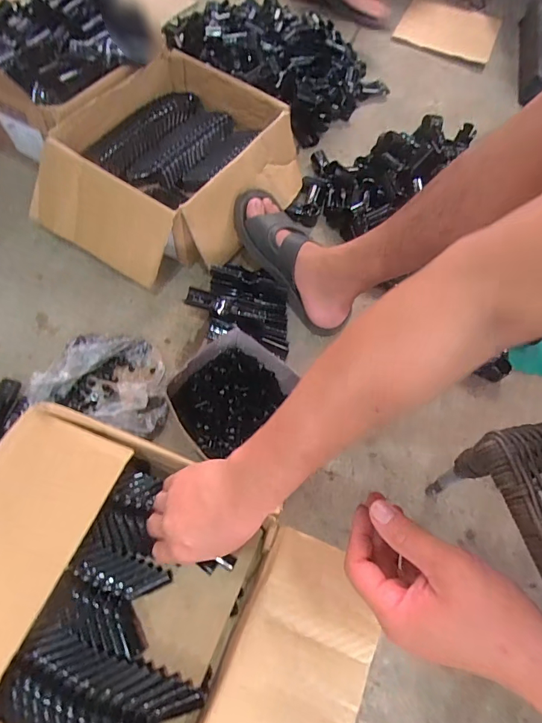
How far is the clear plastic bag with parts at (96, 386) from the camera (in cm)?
63.2
